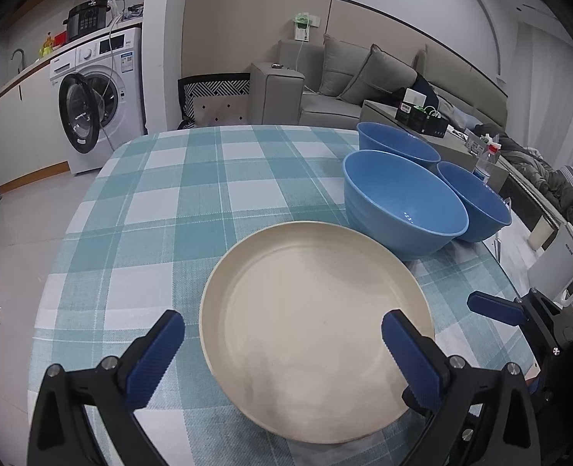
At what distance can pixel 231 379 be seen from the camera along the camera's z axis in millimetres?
140

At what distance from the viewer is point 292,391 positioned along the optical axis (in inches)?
5.77

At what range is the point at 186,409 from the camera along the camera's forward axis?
5.27 inches

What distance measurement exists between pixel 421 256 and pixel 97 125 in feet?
4.24

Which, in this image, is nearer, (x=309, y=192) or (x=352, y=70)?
(x=309, y=192)

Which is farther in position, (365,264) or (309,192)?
(309,192)

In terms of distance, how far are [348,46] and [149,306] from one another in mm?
1760

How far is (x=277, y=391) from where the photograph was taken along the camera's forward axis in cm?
14.5

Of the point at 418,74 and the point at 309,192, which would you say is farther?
the point at 418,74

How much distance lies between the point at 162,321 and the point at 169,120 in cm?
148.6

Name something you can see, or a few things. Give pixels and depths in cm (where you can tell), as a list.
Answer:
- washing machine [96, 102]
- grey sofa [362, 83]: 119.8 cm
- checked tablecloth [177, 202]: 30.4 cm

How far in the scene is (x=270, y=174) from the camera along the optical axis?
384 mm

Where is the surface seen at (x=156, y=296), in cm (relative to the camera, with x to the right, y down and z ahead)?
(-12.7, 6.2, 20.1)

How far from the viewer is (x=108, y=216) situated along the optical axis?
0.27m

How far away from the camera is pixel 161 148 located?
1.390 ft

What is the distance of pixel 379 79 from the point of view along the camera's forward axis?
1.15 meters

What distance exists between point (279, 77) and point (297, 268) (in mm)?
988

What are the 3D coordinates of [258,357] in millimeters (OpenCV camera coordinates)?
(-21, 95, 162)
